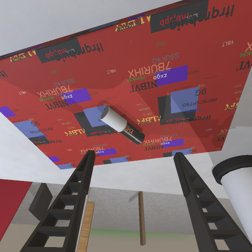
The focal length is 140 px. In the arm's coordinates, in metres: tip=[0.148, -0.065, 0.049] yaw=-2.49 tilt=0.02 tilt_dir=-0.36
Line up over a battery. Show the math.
Battery: pixel (122, 126)
Where the gripper would land: (134, 137)
Error right in the image ~ -0.012 m
Error up in the image ~ 0.013 m
Image right, in the arm's axes = (cos(yaw), sin(yaw)) = (cos(-2.49), sin(-2.49)) = (-0.795, -0.606)
Image up, in the arm's axes = (-sin(yaw), cos(yaw)) = (0.606, -0.795)
Move = error right * image right + error up * image up = -0.012 * (-0.795, -0.606) + 0.013 * (0.606, -0.795) = (0.017, -0.003) m
Goal = tip + move = (0.148, -0.065) + (0.017, -0.003) = (0.165, -0.068) m
Distance to move = sqrt(0.017**2 + (-0.003)**2) = 0.017 m
Lined up before the move (within 0.02 m)? 0.017 < 0.02, so yes
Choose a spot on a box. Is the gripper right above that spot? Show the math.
Box: pixel (136, 78)
Where the gripper would land: (134, 137)
Error right in the image ~ -0.002 m
Error up in the image ~ 0.055 m
Image right, in the arm's axes = (cos(yaw), sin(yaw)) = (cos(-2.49), sin(-2.49)) = (-0.795, -0.606)
Image up, in the arm's axes = (-sin(yaw), cos(yaw)) = (0.606, -0.795)
Move = error right * image right + error up * image up = -0.002 * (-0.795, -0.606) + 0.055 * (0.606, -0.795) = (0.035, -0.043) m
Goal = tip + move = (0.148, -0.065) + (0.035, -0.043) = (0.183, -0.108) m
Distance to move = sqrt(0.035**2 + (-0.043)**2) = 0.055 m
Lined up (within 0.02 m)? 0.055 >= 0.02, so no
